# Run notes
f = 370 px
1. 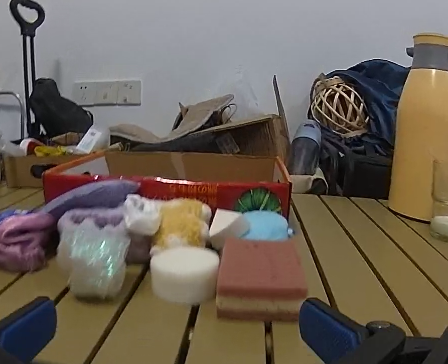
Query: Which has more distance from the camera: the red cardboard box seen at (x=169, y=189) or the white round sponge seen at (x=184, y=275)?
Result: red cardboard box
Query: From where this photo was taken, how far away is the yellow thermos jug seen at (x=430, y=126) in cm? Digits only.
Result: 51
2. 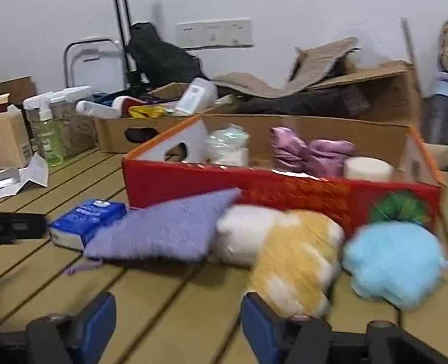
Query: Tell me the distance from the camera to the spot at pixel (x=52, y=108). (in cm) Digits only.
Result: 60
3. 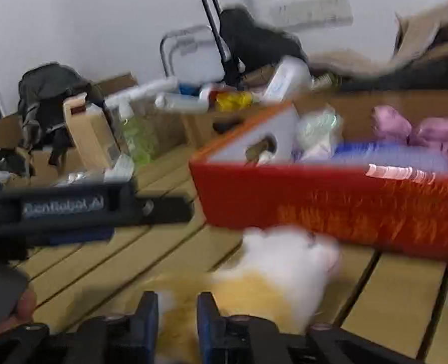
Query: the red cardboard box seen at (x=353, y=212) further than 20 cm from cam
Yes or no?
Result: Yes
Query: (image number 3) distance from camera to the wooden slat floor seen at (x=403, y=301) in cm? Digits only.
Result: 21
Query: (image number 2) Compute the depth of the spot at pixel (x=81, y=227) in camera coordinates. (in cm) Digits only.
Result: 35
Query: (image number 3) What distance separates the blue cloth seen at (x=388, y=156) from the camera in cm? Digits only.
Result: 34
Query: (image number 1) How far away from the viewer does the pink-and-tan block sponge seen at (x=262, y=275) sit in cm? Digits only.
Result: 29
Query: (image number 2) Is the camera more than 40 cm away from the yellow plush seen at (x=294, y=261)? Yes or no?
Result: No
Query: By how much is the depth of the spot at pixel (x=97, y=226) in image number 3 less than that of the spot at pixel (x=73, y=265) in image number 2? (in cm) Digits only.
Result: 16
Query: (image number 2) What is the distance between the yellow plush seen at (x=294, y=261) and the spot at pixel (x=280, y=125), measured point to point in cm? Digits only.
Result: 32
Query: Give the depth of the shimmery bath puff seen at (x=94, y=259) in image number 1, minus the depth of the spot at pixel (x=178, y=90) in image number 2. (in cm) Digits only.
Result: -61
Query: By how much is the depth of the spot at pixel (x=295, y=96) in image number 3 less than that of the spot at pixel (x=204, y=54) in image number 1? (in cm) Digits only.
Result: 68
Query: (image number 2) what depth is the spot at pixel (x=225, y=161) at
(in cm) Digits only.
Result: 48
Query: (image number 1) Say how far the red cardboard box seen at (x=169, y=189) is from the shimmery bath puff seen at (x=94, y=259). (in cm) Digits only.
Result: 18
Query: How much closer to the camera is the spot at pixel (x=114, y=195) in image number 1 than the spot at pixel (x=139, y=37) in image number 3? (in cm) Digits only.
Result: 102
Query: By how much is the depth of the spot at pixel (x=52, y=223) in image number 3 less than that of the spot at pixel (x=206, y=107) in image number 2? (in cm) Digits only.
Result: 45
